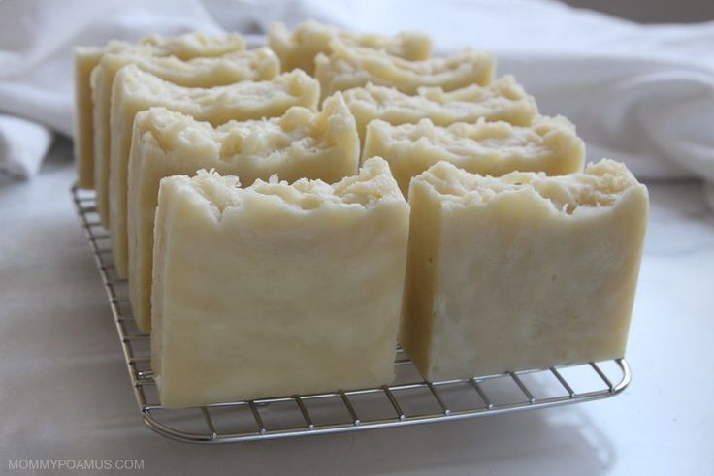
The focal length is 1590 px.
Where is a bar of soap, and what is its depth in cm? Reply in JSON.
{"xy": [275, 286], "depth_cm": 51.0}
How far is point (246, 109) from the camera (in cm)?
59.6
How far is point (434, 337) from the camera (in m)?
0.532
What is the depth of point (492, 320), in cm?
53.8
